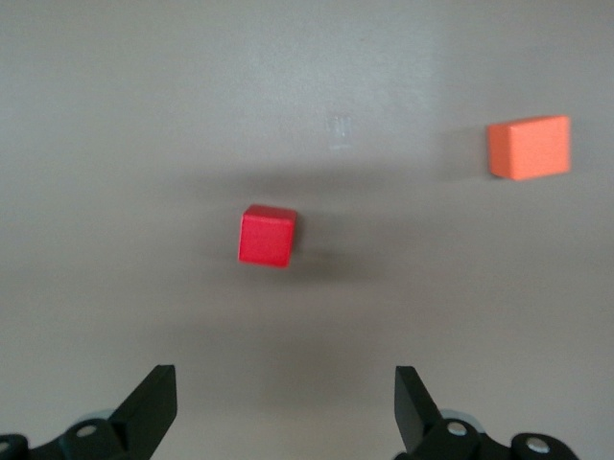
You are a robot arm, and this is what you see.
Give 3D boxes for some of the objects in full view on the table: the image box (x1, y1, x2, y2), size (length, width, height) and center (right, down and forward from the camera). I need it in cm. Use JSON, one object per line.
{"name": "orange block", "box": [487, 115, 571, 180], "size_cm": [5.7, 5.2, 4.5], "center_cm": [20.3, -7.8, 34.5]}
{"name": "red cube", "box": [239, 204, 297, 267], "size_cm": [5.4, 5.0, 4.5], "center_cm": [-3.8, 0.3, 37.6]}

